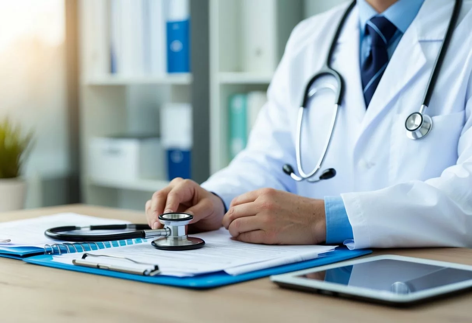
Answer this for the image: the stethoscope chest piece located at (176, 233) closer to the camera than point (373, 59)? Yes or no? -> yes
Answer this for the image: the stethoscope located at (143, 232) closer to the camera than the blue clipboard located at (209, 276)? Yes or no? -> no
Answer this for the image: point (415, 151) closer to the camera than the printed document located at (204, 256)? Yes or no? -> no
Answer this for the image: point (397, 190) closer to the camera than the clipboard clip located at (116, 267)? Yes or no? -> no
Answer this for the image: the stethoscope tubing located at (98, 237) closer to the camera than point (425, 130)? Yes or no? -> yes
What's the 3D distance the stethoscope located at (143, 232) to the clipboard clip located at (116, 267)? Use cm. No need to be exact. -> 10
